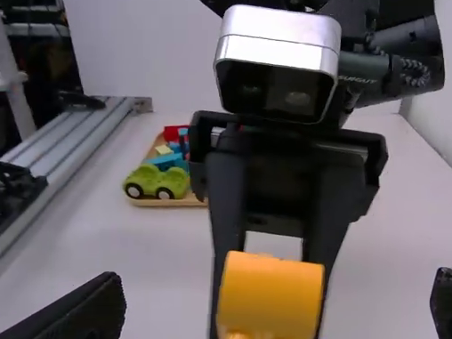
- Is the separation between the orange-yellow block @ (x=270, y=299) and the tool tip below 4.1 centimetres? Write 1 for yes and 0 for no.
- 1
